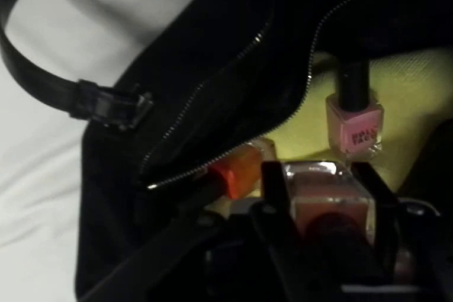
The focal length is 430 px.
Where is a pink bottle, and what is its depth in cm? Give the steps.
Position in the image: (354, 130)
Edge pixels: (327, 113), (384, 110)
Size in pixels = √((384 - 327)² + (113 - 110)²) = 57 px
True size ≈ 3.3 cm
Depth = focal length × true size / size in pixels = 430 × 3.3 / 57 = 24.9 cm
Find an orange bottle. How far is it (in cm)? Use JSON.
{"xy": [242, 172], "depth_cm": 27.7}
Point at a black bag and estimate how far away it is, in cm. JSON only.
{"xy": [207, 74], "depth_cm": 22.3}
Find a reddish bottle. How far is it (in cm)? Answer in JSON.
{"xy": [328, 201], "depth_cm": 13.7}
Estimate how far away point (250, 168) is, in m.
0.282
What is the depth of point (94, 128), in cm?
20.0
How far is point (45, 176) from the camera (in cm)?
33.8
